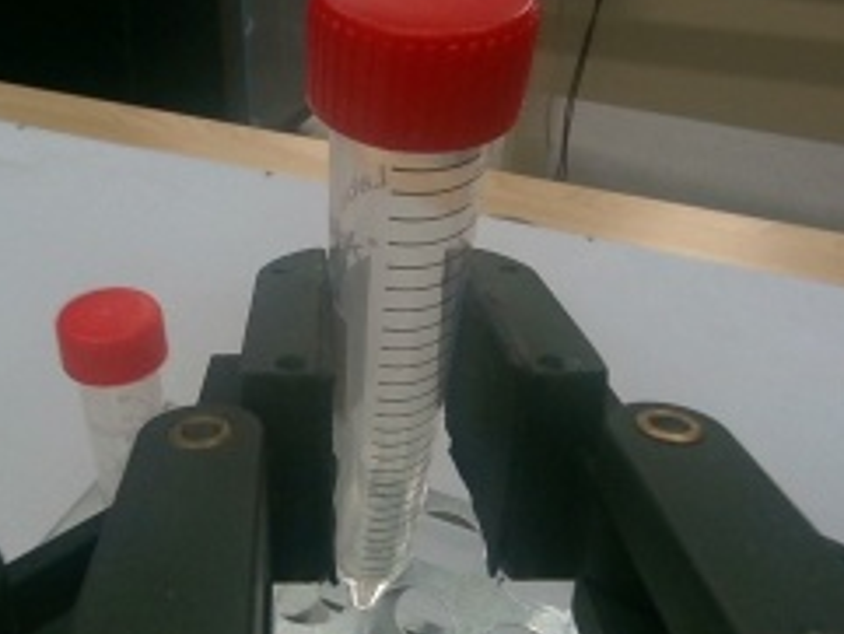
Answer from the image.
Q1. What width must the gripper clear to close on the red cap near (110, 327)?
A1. 0.020m.

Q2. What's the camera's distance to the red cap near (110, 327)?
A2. 0.147m.

